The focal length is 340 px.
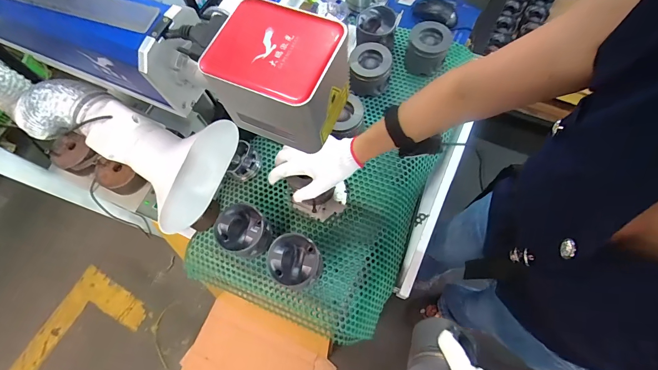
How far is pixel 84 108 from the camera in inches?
19.85

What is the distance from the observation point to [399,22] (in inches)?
34.70

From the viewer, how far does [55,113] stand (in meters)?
0.523

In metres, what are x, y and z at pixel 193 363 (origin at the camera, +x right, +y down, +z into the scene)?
(-0.538, 0.705, 1.334)

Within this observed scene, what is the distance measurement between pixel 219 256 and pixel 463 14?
0.883 meters

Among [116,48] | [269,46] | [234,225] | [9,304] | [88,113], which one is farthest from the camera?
[9,304]

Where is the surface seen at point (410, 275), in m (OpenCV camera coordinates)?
(0.164, 0.181, 0.676)

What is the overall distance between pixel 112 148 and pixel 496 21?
4.929 feet

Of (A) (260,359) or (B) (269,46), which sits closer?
(B) (269,46)

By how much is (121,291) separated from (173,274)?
233mm

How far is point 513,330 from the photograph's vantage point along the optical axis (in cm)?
57.1

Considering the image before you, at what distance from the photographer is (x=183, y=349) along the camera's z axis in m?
1.352

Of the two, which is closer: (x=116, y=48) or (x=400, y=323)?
(x=116, y=48)

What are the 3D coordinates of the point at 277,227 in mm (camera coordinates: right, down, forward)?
(-102, 84, 666)

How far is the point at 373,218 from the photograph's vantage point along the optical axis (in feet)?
2.171

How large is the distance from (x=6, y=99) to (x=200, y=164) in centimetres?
45.1

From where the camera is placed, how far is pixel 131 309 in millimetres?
1410

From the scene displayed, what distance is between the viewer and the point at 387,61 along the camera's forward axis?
0.698 meters

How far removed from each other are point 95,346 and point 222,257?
1.161m

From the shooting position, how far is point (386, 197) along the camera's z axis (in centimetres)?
67.3

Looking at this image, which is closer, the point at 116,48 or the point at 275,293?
the point at 116,48

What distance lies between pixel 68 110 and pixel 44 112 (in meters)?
0.055

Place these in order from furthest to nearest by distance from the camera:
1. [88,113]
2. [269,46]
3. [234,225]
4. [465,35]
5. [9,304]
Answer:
[9,304]
[465,35]
[234,225]
[88,113]
[269,46]
